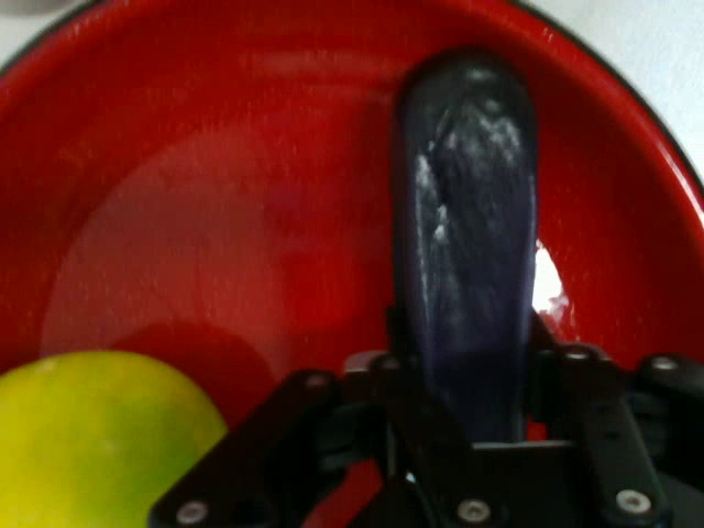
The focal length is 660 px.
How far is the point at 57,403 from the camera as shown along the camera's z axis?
0.509 ft

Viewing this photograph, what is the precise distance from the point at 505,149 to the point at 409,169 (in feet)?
0.075

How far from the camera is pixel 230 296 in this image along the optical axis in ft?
0.687

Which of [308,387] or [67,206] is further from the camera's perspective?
[67,206]

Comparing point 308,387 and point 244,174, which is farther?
point 244,174

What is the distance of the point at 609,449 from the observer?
108 mm

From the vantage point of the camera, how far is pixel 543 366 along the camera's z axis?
157mm

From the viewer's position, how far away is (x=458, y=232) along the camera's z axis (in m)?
0.161

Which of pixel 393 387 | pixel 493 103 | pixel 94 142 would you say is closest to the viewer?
pixel 393 387

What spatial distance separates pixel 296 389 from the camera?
5.50 inches

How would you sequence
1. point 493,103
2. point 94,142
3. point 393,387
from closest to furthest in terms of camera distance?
point 393,387 → point 493,103 → point 94,142

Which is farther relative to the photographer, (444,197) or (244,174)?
(244,174)

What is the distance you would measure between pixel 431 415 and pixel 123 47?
0.440ft

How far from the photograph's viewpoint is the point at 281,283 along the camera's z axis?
209 mm

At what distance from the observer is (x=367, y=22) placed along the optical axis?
19.1cm

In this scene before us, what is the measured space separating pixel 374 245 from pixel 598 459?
112 mm

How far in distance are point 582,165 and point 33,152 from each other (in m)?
0.156

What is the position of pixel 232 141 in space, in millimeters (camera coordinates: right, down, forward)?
(-37, -38, 206)

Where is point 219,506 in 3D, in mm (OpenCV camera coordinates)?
(-20, 37, 103)

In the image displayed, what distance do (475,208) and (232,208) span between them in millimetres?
82

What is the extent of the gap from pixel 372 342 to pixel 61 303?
0.321 feet

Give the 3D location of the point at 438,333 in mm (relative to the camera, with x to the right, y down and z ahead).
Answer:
(21, 18, 165)

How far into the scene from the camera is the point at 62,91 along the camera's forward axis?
7.31 inches
